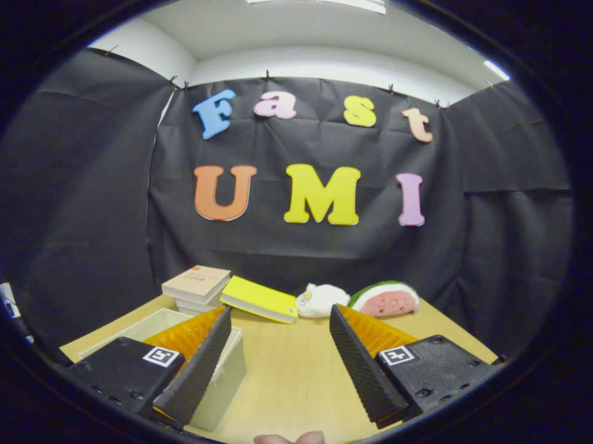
Q1. Please estimate how far pixel 319,184 lies from pixel 230,122. Measure in inches.
A1. 25.7

Q2. Where along the depth axis is the plush watermelon slice seen at 385,299, counting from the camera, in inches?
A2. 23.9

Q3. How far is the plush watermelon slice seen at 385,299 to pixel 112,244, in inches?
A3. 47.5

